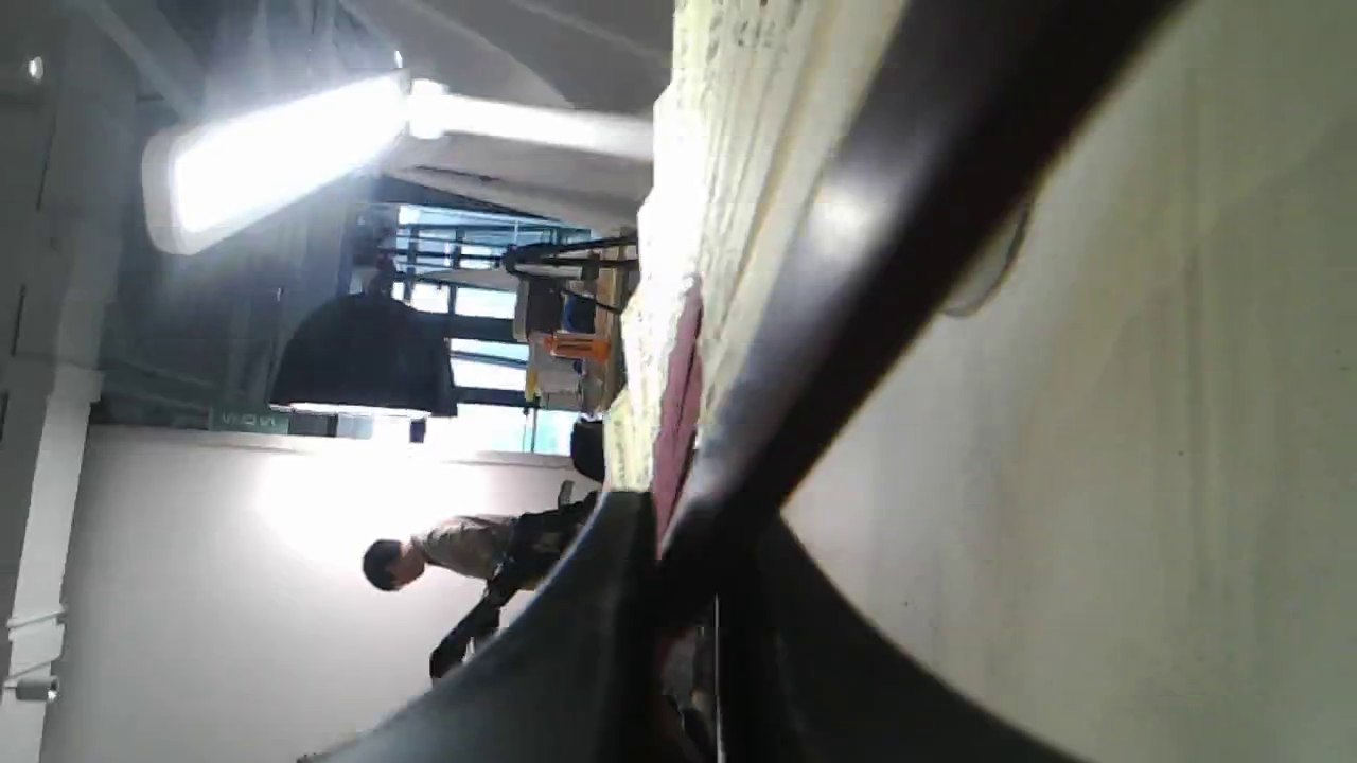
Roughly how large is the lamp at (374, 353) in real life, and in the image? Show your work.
Physical span ≈ 63.2 cm
Opposite edges: (284, 350), (447, 357)
Apparent span = √((447 − 284)² + (357 − 350)²) = 163 px
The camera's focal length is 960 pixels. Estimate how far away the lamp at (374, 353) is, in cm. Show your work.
Depth = focal length × physical span ÷ apparent span = 960 × 63.2 ÷ 163 = 372.2 cm
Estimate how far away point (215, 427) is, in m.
4.668
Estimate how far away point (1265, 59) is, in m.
0.326
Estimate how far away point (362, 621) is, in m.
4.099
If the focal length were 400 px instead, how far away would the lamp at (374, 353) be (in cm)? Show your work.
Depth = focal length × physical span ÷ apparent span = 400 × 63.2 ÷ 163 = 155.1 cm
